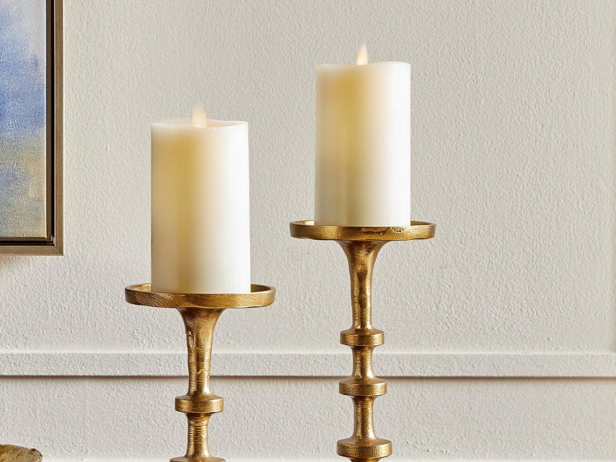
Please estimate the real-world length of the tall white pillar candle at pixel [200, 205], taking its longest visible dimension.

0.147m

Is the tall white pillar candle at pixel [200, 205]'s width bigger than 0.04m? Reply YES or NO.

YES

